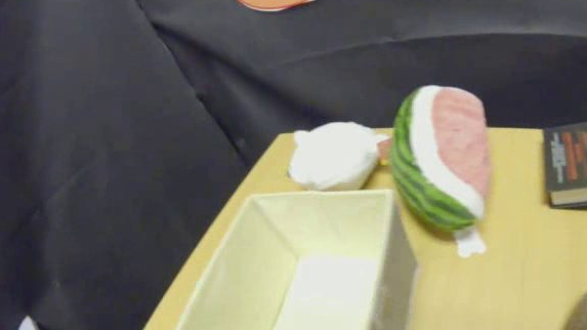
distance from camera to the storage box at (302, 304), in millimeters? 424 mm
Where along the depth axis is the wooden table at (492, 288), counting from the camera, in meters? 0.329 m
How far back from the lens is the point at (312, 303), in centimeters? 41.9 cm
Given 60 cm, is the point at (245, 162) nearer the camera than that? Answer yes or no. no
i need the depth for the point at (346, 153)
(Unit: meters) 0.541 m
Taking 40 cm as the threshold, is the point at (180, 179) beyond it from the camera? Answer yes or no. yes
